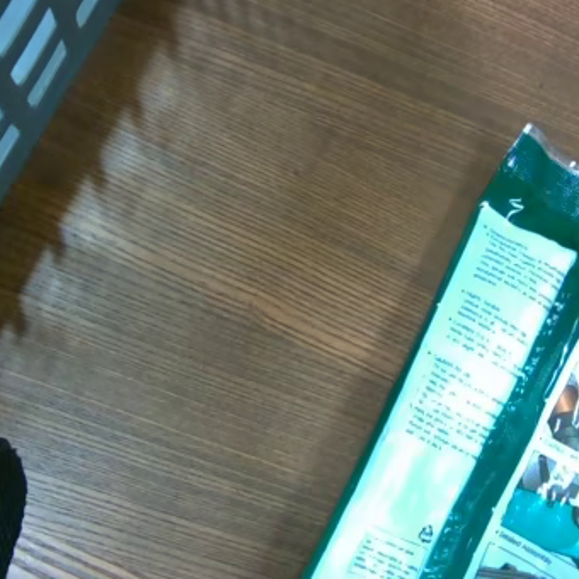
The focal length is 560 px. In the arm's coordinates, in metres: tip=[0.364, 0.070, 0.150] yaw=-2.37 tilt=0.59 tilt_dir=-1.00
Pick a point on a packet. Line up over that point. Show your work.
Packet: pixel (552, 355)
Going straight down, the gripper lands at: (263, 388)
Error right in the image: about 0.138 m
Error up in the image: about 0.017 m
Image right, in the arm's axes = (cos(yaw), sin(yaw)) = (cos(-2.37), sin(-2.37)) = (-0.717, -0.697)
Image up, in the arm's axes = (-sin(yaw), cos(yaw)) = (0.697, -0.717)
Move = error right * image right + error up * image up = 0.138 * (-0.717, -0.697) + 0.017 * (0.697, -0.717) = (-0.087, -0.108) m
Goal = tip + move = (0.364, 0.070) + (-0.087, -0.108) = (0.277, -0.038) m
Distance to move = sqrt((-0.087)^2 + (-0.108)^2) = 0.139 m
Lined up before moving (within 0.02 m)? 0.139 >= 0.02, so no
